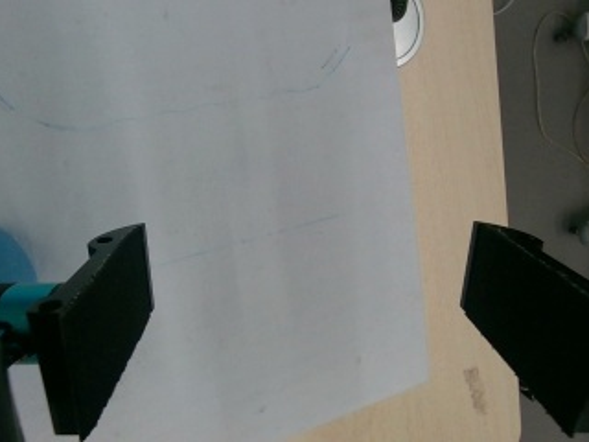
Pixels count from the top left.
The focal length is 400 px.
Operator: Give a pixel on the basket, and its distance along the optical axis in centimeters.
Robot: No basket visible.
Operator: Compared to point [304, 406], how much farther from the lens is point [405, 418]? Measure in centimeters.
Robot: 5.4 cm.
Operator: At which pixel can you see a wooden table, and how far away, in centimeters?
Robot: [455, 229], 28.8 cm
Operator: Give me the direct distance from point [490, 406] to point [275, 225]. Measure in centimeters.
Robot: 24.0 cm.
